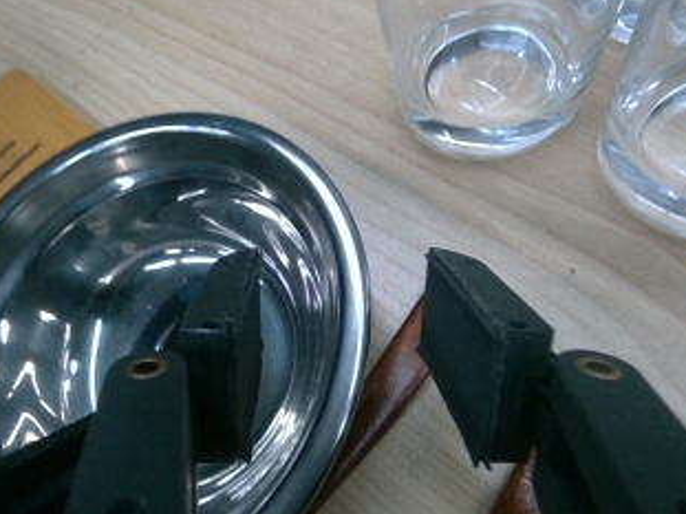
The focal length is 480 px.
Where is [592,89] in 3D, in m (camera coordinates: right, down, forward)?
(0.086, -0.058, 0.172)

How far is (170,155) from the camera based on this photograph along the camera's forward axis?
14.7cm

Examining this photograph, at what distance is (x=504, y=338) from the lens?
0.073 meters

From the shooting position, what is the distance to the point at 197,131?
0.141 meters

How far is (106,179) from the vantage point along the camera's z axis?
14.9 cm

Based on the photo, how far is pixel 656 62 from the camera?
0.504 ft

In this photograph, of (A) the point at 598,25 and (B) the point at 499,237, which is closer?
(A) the point at 598,25

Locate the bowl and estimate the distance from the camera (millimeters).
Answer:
(135, 323), 158 millimeters

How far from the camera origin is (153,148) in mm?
146

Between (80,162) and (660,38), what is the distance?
0.184 meters

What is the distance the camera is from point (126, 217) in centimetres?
15.5

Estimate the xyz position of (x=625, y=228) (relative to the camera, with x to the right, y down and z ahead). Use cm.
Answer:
(8.4, -0.9, 15.0)

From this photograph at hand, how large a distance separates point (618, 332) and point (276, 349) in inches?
3.88

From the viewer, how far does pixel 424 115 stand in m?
0.163

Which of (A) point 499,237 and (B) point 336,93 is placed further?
(B) point 336,93

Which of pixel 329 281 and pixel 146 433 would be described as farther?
pixel 329 281

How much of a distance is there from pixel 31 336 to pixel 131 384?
11.1 cm
